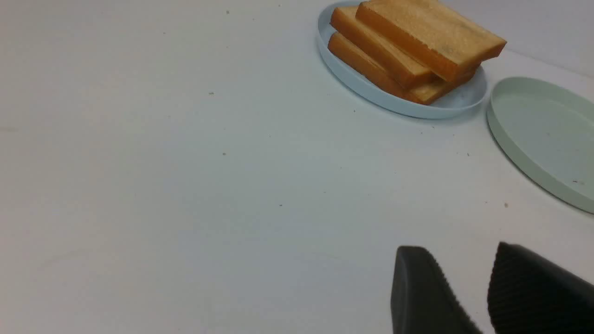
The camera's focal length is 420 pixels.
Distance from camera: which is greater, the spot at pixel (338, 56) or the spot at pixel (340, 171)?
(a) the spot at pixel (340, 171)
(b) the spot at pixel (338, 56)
(b) the spot at pixel (338, 56)
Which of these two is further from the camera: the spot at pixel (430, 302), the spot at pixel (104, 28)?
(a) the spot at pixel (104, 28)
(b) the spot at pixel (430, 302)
(a) the spot at pixel (104, 28)
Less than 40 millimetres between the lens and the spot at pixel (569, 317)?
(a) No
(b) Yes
(a) No
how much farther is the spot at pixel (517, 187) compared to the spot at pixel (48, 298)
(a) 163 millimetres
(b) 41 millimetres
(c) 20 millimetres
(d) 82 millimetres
(a) 163 millimetres
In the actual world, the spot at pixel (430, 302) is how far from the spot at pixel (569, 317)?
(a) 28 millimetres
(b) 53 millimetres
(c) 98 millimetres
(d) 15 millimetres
(a) 28 millimetres
